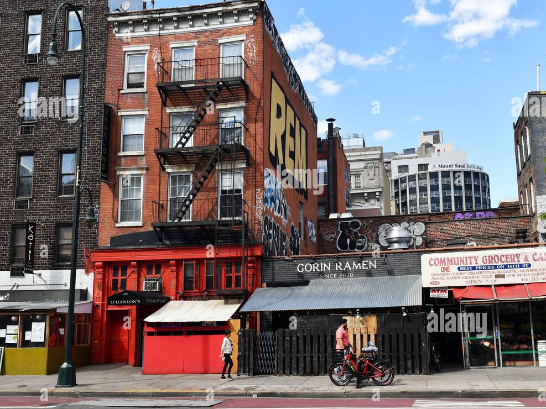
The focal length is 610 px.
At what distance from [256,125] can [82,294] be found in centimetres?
1105

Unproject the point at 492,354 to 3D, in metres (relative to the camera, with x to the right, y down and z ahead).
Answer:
(8.10, 5.52, 22.16)

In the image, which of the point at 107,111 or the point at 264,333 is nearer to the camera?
the point at 264,333

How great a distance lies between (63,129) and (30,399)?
15614mm

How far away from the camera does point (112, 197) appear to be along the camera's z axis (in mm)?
28696

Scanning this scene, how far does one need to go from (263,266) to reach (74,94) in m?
13.2

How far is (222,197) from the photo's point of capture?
2741 cm

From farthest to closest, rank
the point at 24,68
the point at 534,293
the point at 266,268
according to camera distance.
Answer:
the point at 24,68, the point at 266,268, the point at 534,293

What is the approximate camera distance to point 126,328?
2762 centimetres

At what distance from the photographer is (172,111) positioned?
28717 millimetres

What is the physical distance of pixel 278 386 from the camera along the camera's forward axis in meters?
18.3

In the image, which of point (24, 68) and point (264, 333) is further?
point (24, 68)

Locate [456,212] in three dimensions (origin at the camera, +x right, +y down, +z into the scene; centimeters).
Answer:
(1216, 53, 3989)

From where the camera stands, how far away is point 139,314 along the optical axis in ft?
90.1

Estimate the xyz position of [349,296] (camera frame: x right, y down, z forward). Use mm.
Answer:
(2977, 3564, 23436)

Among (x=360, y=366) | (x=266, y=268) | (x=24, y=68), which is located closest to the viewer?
(x=360, y=366)

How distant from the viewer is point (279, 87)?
31.4 m

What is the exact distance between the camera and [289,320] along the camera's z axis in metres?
25.2

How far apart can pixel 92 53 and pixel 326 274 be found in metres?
16.0

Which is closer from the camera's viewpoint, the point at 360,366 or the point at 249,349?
the point at 360,366

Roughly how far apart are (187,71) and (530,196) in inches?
793

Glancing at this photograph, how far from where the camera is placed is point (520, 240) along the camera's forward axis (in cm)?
3259

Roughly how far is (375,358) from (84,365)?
48.1ft
